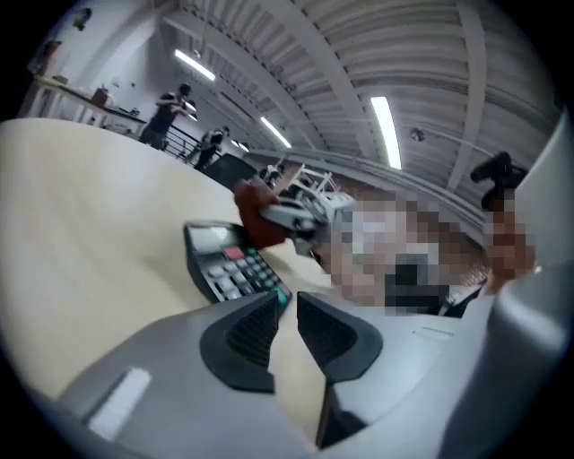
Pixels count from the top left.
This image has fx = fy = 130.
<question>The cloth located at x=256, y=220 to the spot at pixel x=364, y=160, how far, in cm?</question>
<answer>328.6</answer>
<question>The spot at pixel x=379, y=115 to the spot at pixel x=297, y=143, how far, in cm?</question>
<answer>376.4</answer>
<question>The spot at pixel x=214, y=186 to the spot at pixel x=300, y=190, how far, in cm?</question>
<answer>220.0</answer>
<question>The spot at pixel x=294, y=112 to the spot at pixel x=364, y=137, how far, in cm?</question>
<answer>179.0</answer>
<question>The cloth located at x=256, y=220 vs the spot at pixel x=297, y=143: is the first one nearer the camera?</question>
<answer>yes</answer>
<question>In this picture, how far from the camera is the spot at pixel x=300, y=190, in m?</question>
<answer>2.618</answer>
